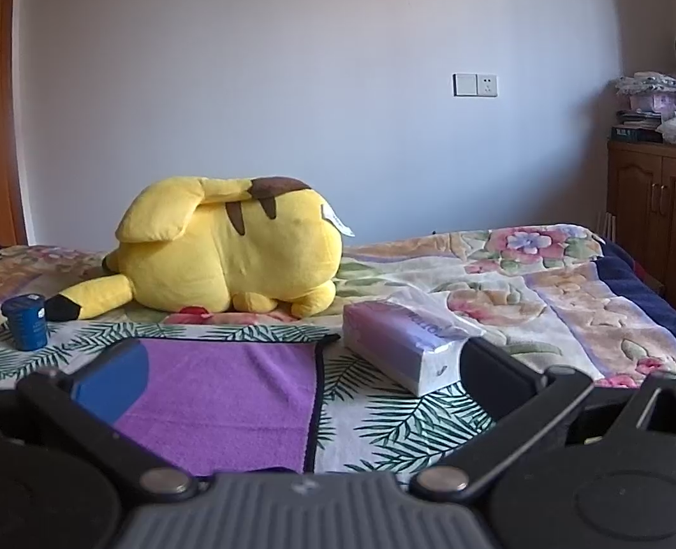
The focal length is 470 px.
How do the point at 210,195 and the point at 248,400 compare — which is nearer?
the point at 248,400

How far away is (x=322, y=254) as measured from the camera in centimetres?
73.1

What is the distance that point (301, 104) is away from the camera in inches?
63.94

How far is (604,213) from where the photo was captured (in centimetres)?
168.3

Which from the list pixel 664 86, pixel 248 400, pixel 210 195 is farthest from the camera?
pixel 664 86

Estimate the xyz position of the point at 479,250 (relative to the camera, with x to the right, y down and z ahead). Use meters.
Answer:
(0.299, -0.048, 0.965)

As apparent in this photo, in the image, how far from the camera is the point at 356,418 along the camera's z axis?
44.1cm

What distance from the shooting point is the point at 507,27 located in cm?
150.6

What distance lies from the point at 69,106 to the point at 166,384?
5.487 feet

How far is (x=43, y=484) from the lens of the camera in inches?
1.98

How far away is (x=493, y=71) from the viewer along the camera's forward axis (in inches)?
61.42

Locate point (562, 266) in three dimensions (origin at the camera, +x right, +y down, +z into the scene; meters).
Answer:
(0.449, -0.009, 0.869)

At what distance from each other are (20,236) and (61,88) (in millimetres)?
662

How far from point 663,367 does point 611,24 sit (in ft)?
5.327

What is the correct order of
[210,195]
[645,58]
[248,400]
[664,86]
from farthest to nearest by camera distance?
1. [645,58]
2. [664,86]
3. [210,195]
4. [248,400]

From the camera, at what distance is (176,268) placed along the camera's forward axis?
0.708m

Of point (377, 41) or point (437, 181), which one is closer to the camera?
point (377, 41)

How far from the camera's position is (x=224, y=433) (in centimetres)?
40.7

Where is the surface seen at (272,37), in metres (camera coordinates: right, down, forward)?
(-0.230, -0.858, 1.549)

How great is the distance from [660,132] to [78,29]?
225.0 centimetres

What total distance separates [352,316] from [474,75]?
1.358m

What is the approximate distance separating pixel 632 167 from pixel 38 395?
1825mm

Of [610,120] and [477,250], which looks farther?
[610,120]
